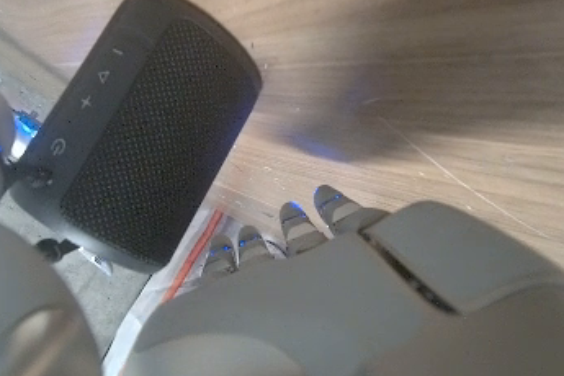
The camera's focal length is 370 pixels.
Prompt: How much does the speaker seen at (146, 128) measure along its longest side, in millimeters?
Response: 101 millimeters

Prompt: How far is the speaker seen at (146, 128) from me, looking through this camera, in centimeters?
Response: 15 centimeters

